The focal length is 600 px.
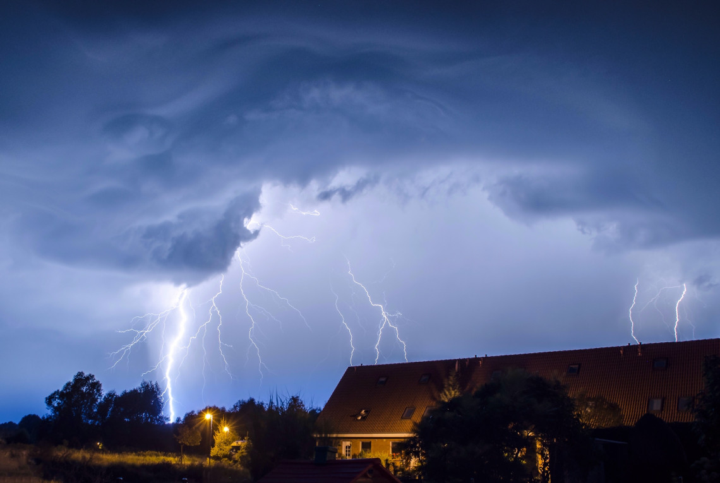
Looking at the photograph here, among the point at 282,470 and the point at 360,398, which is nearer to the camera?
the point at 282,470

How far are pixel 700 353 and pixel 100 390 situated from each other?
61.6 m

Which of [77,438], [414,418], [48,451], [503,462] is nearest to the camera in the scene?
[503,462]

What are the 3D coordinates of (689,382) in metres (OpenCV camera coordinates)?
(17.70, 7.60, 32.16)

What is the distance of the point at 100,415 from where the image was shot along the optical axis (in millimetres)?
69500

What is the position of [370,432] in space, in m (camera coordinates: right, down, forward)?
(0.67, 12.29, 38.56)

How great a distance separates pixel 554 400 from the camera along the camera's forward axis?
2406 centimetres

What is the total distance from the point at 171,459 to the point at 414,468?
1460 cm

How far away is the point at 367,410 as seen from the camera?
41.3 m

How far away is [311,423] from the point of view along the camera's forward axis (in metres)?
30.0

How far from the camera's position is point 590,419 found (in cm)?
2711

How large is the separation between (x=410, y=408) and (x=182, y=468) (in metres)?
15.4

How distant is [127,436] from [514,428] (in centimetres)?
5965

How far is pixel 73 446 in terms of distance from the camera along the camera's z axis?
4391 cm

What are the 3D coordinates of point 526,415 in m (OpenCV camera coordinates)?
(6.59, 6.87, 23.69)

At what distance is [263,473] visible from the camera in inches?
1129

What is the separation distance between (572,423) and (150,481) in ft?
59.4

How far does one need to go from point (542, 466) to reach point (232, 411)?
54.5m

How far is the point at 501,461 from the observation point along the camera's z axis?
912 inches

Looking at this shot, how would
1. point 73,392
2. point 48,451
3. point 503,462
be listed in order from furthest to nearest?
1. point 73,392
2. point 48,451
3. point 503,462

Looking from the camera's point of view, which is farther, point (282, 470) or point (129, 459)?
point (129, 459)

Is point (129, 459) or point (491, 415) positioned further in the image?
point (129, 459)

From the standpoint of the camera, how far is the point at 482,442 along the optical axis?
23594mm
